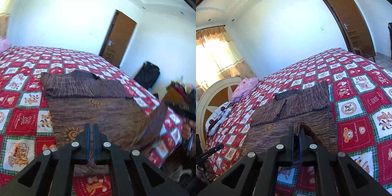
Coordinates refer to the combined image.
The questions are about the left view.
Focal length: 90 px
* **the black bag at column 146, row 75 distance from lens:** 197.5 cm
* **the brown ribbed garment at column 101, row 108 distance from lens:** 31.5 cm
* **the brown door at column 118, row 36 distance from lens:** 215.8 cm
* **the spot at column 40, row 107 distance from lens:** 23.4 cm
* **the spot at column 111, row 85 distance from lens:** 51.4 cm
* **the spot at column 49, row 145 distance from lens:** 16.0 cm
